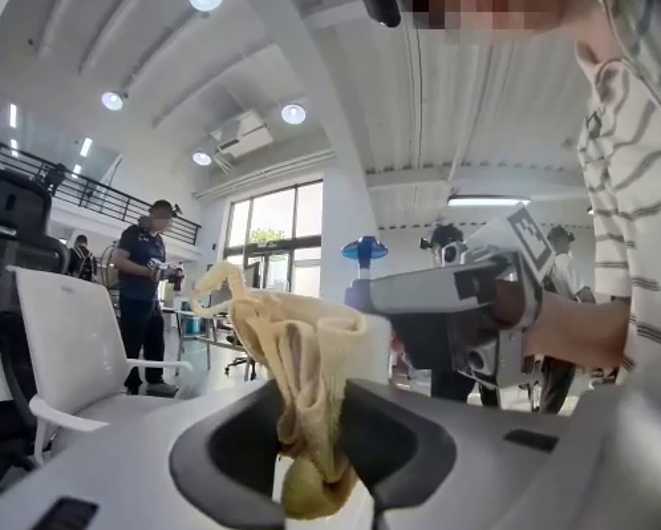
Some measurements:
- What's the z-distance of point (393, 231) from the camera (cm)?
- 429.2 centimeters.
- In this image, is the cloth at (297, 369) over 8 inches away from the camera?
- Nope.
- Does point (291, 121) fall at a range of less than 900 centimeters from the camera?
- Yep.
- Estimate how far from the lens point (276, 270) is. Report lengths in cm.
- 519.7 centimeters.
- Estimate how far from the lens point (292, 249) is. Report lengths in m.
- 5.165 meters.
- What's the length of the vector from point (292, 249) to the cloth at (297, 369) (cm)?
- 519.1 centimeters.
